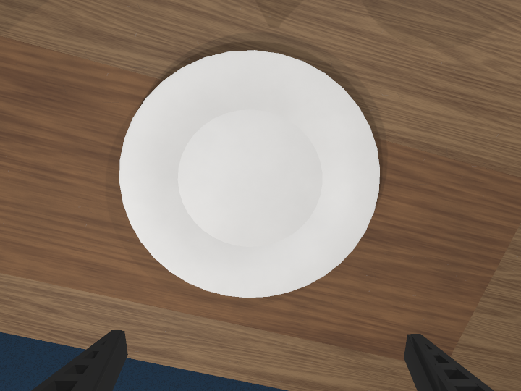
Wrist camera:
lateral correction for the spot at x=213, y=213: left
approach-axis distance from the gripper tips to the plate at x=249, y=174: 270 millimetres
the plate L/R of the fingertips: left
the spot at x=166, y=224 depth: 419 millimetres
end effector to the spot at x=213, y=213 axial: 269 millimetres
